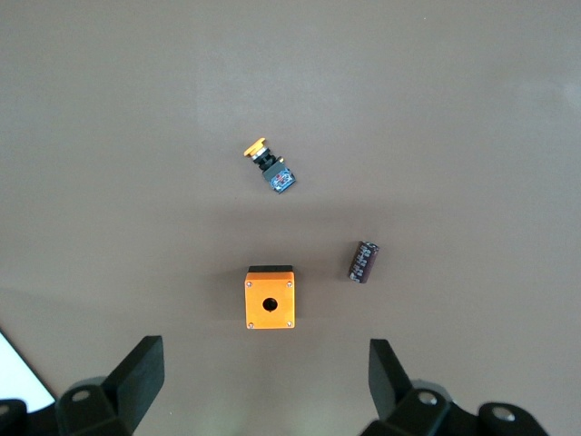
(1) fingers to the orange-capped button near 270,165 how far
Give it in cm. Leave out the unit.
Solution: 37.4
